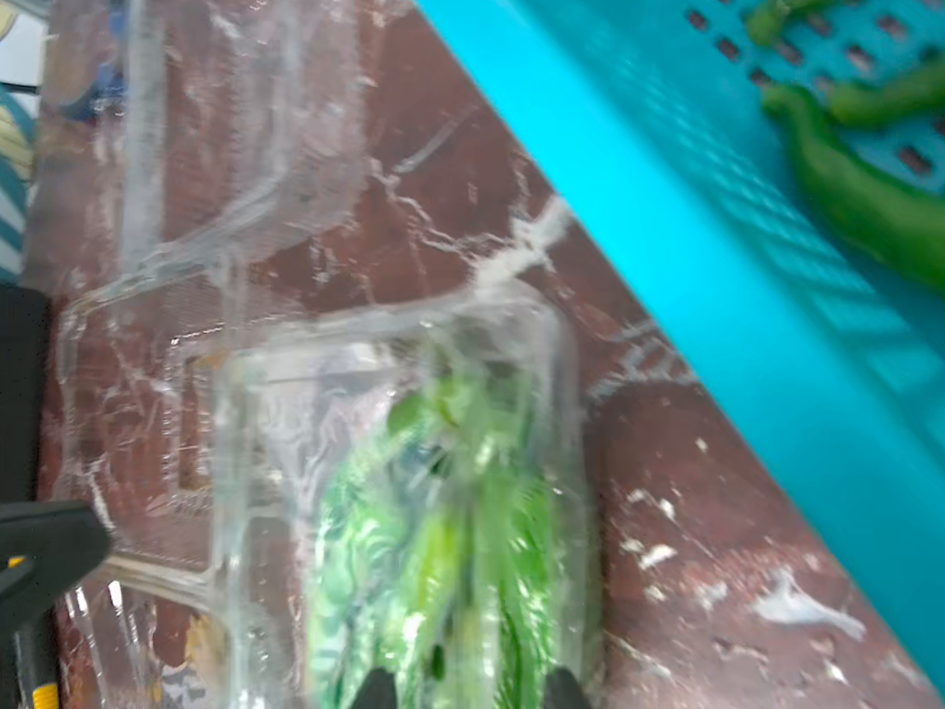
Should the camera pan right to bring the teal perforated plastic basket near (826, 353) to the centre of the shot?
Yes
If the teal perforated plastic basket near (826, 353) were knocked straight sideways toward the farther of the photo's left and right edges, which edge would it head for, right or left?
Left
